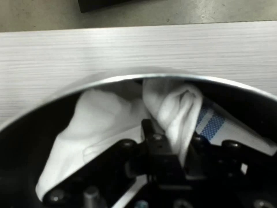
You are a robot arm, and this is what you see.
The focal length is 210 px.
1. Give the depth of the spot at pixel (252,78) relative to the camera. Tell me briefly.
About 0.20 m from the camera.
2. Please report the distance between the lens and the towel @ (101,124). Tell me briefly.
0.17 m, roughly.
3. What's the distance from my viewpoint to the spot at pixel (31,75)? Tell me briefly.
Close to 0.19 m.
